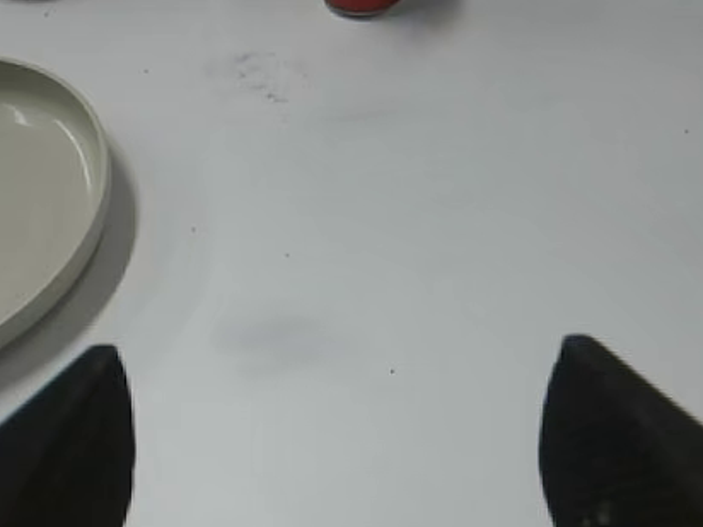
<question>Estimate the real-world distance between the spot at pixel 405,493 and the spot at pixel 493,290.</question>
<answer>Approximately 104 mm</answer>
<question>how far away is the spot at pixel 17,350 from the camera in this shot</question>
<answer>Approximately 389 mm</answer>
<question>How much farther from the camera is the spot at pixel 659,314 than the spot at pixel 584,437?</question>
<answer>Approximately 268 mm</answer>
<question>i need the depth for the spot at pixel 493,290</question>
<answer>Approximately 387 mm</answer>
